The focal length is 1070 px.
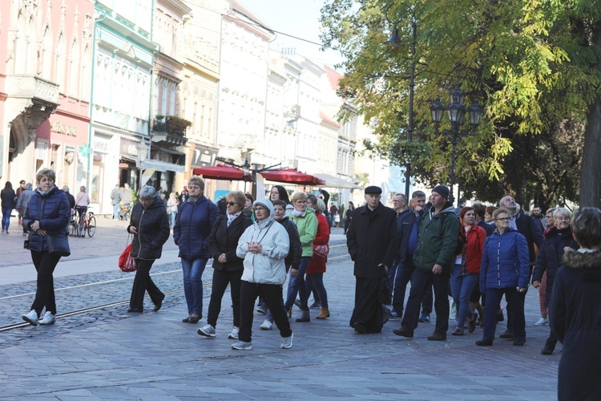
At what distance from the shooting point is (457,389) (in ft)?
29.6

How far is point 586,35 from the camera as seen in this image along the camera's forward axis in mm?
27750

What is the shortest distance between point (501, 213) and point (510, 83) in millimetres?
14192

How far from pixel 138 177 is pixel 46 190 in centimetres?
4112

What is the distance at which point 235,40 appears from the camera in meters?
70.5

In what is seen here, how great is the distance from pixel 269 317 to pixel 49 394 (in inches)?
224

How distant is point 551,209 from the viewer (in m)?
13.5

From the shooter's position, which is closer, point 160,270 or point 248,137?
point 160,270

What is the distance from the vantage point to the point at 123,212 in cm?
4728

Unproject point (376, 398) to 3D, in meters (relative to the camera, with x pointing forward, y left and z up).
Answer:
(8.37, -0.59, -1.55)

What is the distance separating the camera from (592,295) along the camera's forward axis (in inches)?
223

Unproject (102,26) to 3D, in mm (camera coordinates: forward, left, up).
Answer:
(47625, 8802, 7766)

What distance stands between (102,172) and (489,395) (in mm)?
41161

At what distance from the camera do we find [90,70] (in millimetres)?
46375

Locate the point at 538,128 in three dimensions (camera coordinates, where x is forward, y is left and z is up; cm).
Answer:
(2905, -646, 195)

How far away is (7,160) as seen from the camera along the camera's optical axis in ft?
123

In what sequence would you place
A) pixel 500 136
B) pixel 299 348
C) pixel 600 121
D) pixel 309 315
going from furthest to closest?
1. pixel 500 136
2. pixel 600 121
3. pixel 309 315
4. pixel 299 348

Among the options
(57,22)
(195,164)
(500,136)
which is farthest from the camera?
(195,164)

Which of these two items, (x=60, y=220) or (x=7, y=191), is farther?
(x=7, y=191)

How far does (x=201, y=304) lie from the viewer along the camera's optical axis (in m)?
13.2

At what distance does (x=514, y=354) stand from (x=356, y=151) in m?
40.5

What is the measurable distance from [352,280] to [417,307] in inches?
383
